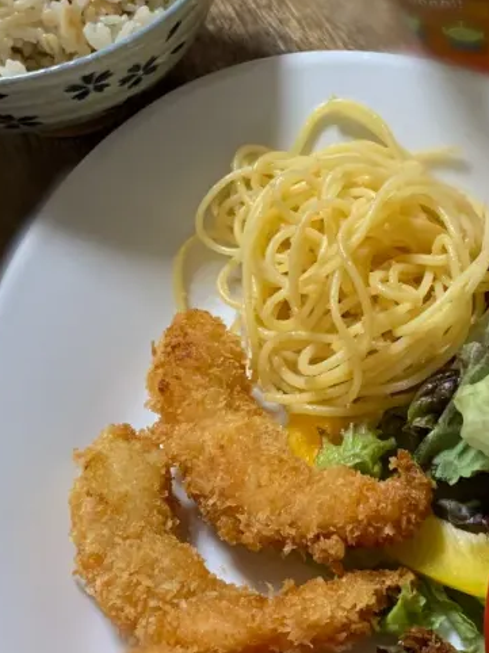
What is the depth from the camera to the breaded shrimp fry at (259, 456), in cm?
30.8
